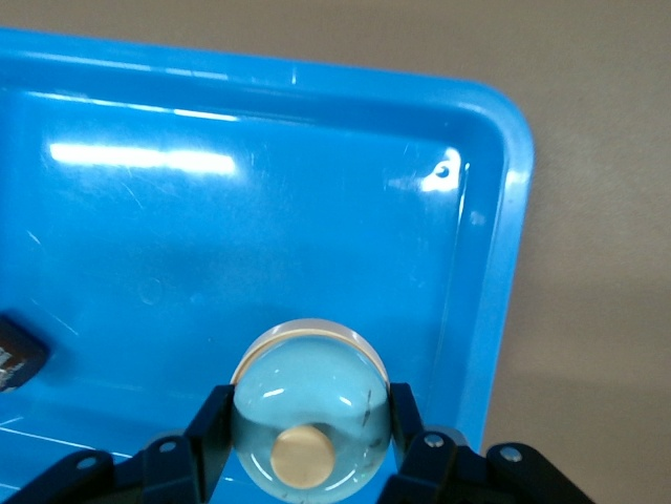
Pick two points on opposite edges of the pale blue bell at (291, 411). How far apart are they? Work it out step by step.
Real size ≈ 5.3 cm
Edge pixels: (232, 411), (389, 411)
Apparent size = 389 - 232 = 157 px
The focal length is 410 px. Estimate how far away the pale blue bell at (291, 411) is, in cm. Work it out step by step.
Depth = focal length * real size / apparent size = 410 * 5.3 / 157 = 13.8 cm
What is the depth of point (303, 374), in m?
0.133
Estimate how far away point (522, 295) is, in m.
0.223
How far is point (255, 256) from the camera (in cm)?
23.4
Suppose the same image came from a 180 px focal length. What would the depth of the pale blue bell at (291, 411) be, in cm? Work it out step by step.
Depth = focal length * real size / apparent size = 180 * 5.3 / 157 = 6.1 cm
